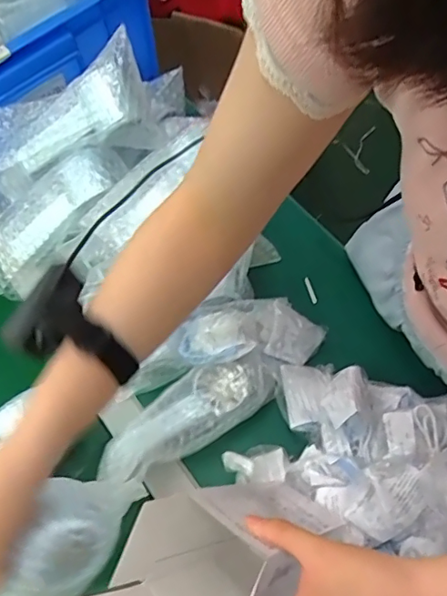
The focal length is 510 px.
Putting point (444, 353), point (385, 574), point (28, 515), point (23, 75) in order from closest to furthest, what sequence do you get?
point (385, 574), point (28, 515), point (444, 353), point (23, 75)

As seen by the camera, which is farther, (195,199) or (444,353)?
(444,353)

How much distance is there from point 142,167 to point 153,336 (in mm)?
230

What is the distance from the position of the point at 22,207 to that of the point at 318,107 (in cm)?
41.4

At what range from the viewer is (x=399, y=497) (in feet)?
1.362

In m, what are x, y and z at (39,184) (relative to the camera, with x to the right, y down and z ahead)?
(-0.205, -0.121, 0.575)

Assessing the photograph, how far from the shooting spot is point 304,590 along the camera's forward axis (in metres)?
0.265

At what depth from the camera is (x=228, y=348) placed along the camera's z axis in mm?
458

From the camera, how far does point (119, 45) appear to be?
0.533 metres

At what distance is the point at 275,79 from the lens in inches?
10.22

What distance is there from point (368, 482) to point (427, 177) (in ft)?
0.895

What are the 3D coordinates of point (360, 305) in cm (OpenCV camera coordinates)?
(15.1, 1.3, 57.9)

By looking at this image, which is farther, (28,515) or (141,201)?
(141,201)

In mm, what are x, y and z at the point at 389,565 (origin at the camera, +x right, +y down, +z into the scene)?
(95, 154, 278)

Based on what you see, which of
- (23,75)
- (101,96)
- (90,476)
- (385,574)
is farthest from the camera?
(23,75)

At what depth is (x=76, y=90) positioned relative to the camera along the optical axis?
1.783ft

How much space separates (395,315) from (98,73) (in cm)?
37.4

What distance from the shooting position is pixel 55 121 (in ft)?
1.815

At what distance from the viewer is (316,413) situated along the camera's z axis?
0.476 metres

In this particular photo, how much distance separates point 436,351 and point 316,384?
4.51 inches

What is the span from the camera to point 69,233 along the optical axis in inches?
22.03

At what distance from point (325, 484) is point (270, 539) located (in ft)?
0.536

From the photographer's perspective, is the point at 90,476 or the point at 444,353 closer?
the point at 444,353
